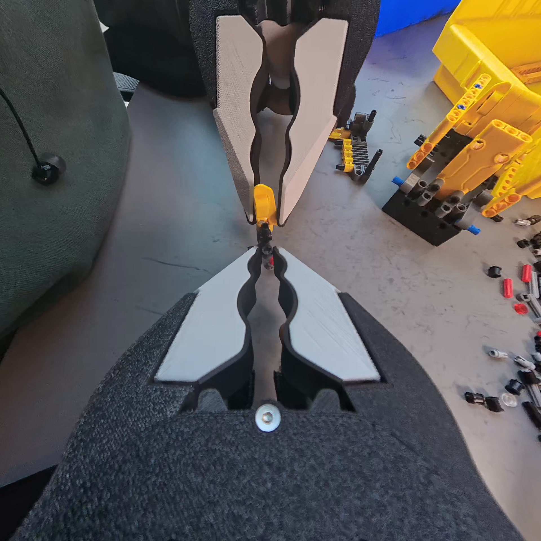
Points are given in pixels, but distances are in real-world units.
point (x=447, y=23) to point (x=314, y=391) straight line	37 cm
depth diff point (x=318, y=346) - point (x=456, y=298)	-11 cm
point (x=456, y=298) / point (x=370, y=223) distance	9 cm
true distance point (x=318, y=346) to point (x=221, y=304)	4 cm
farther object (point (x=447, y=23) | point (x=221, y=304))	point (x=447, y=23)
